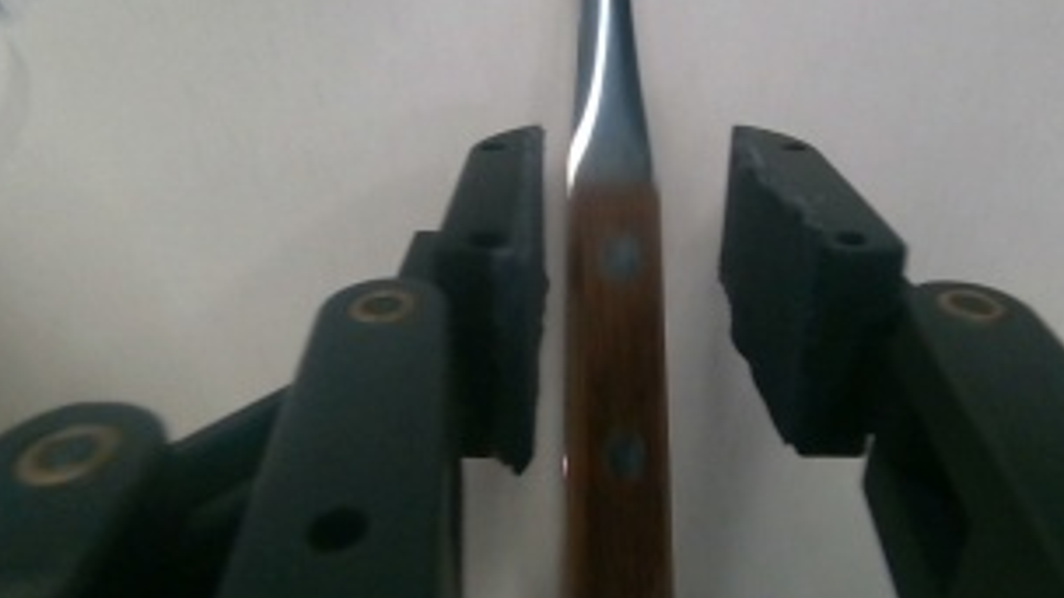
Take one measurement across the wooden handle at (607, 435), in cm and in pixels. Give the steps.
True span ≈ 1.3 cm
Edge pixels: (567, 437), (665, 434)
Span in pixels = sqrt((665 - 567)^2 + (437 - 434)^2) = 98 px
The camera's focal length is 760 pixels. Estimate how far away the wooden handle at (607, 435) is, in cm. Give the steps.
Depth = focal length * true span / span in pixels = 760 * 1.3 / 98 = 10.1 cm
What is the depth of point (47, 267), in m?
0.110
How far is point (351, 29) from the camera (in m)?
0.117
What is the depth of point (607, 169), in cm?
10.5
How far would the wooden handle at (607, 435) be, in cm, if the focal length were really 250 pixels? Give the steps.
Depth = focal length * true span / span in pixels = 250 * 1.3 / 98 = 3.3 cm
